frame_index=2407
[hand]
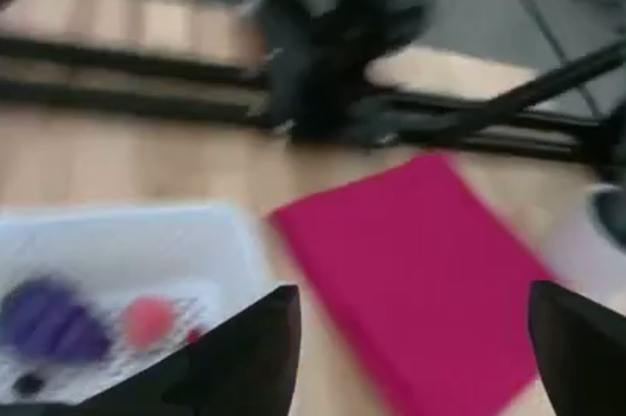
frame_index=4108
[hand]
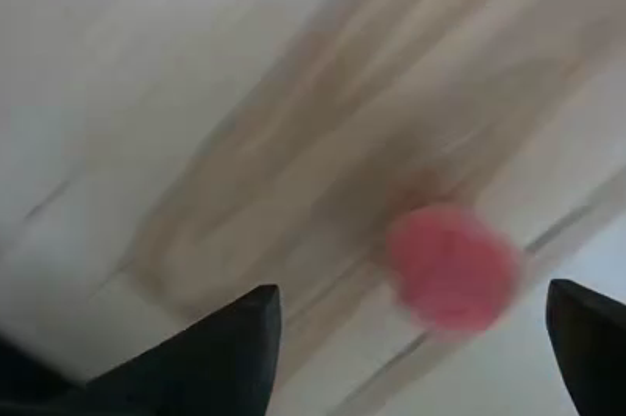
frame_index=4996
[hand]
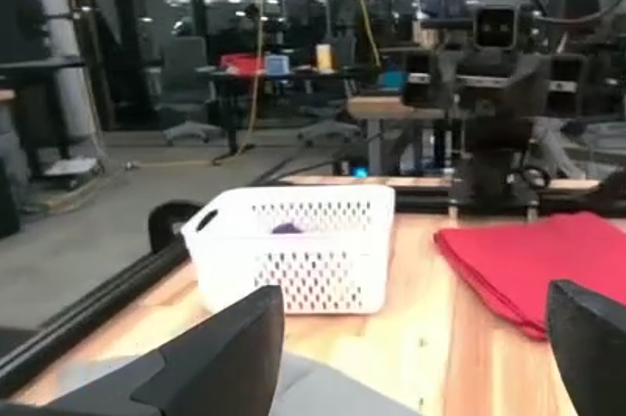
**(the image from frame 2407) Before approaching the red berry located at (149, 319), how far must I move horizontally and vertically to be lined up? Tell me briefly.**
149 mm to the left and 116 mm down.

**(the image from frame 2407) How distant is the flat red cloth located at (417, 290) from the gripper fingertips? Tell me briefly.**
Approximately 324 mm.

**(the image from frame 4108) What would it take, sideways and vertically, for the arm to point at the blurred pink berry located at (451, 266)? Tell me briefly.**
The offset is 10 mm to the right and 5 mm up.

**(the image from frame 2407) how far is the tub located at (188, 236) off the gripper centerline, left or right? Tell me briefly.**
Roughly 126 mm to the left for the tub located at (188, 236).

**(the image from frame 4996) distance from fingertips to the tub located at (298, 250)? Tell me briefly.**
341 mm away.

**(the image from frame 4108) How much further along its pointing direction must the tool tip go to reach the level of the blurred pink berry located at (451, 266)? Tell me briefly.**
9 mm or so.

